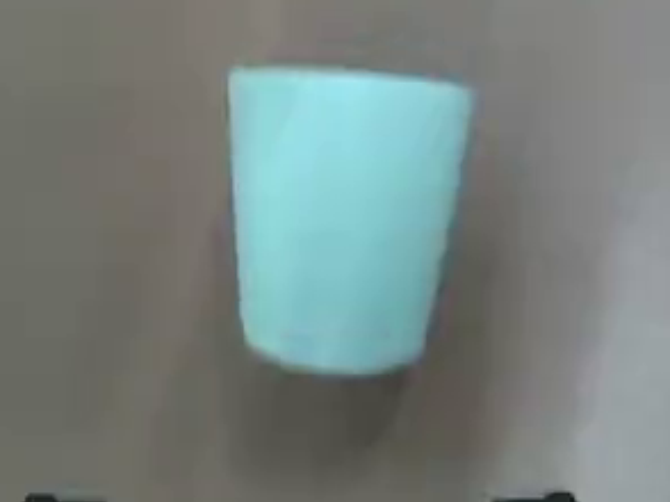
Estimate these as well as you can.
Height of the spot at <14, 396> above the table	0cm.
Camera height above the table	30cm.
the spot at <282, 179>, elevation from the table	6cm.
